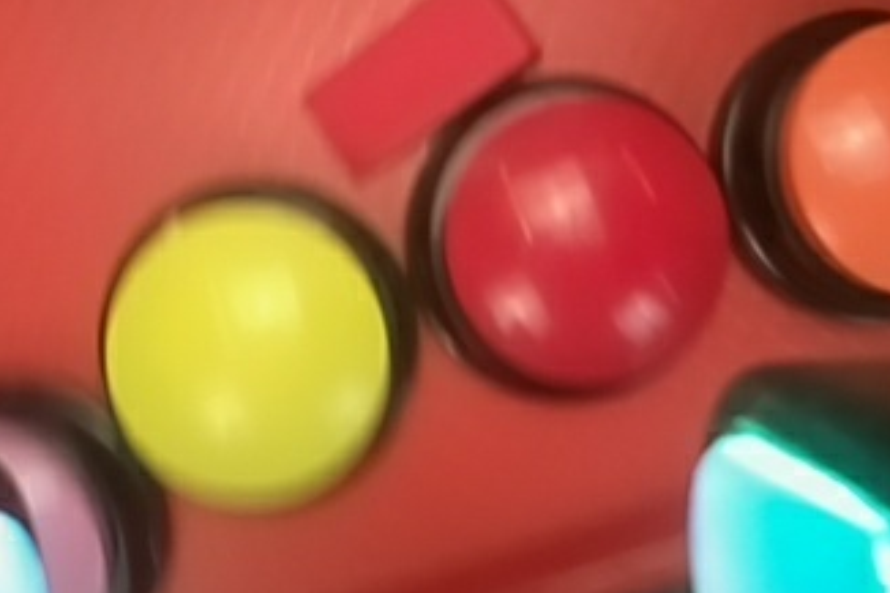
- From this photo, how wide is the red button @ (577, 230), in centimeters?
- ~7.4 cm
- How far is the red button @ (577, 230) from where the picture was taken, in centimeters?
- ~22.4 cm
